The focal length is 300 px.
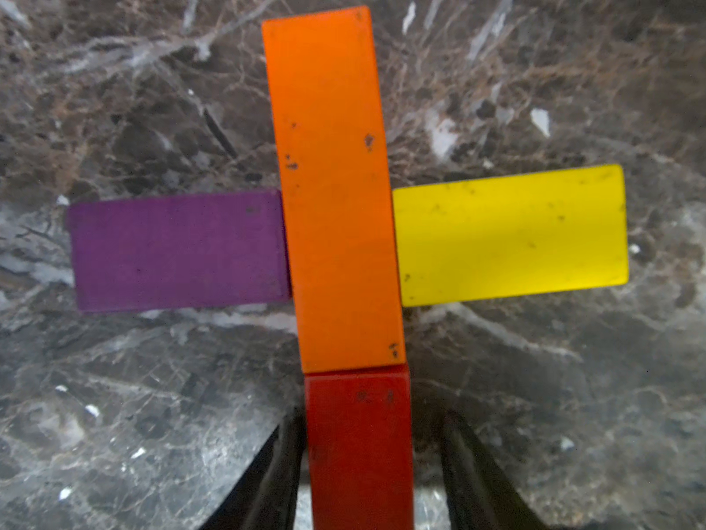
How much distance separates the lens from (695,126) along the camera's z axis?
0.084 m

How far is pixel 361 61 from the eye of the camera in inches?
2.96

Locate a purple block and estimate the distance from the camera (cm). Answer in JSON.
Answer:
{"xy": [179, 250], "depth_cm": 8.2}

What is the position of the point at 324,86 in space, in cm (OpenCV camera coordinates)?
(-0.7, -4.3, 7.6)

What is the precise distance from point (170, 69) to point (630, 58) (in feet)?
0.458

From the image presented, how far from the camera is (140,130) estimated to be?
9.5 cm

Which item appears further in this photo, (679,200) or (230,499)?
(679,200)

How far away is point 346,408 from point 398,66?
9.4 cm

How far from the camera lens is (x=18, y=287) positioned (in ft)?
0.333

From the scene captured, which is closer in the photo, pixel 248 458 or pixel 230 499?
pixel 230 499

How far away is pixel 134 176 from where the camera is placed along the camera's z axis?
0.315ft

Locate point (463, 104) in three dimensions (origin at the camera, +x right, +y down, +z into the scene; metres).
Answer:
(0.034, -0.046, 0.088)

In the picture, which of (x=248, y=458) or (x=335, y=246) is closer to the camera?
(x=335, y=246)

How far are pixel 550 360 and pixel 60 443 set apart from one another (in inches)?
6.44

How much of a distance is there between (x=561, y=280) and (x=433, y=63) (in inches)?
2.72

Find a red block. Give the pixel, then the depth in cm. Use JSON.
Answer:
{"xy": [360, 449], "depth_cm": 8.3}

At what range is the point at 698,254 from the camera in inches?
3.43

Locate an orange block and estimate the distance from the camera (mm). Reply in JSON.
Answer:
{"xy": [335, 183], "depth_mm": 78}

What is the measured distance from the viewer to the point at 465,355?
0.094 meters

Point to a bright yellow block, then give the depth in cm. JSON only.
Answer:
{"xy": [511, 234], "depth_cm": 7.6}

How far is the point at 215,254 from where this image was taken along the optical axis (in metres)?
0.082
